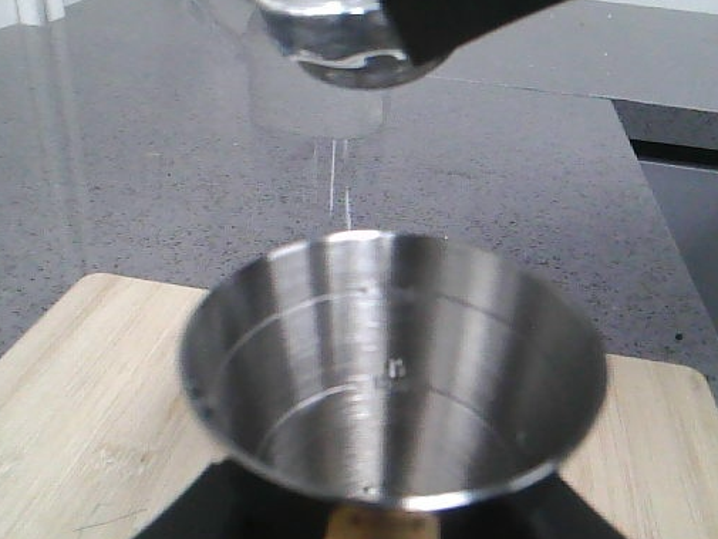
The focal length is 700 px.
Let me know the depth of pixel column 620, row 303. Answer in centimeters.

37 cm.

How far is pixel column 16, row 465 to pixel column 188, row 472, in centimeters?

5 cm.

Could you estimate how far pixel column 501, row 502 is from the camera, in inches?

3 in.

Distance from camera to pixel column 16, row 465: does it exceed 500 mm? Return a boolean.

False

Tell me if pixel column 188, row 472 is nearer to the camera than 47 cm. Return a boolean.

True

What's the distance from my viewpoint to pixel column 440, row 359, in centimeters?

10 cm.

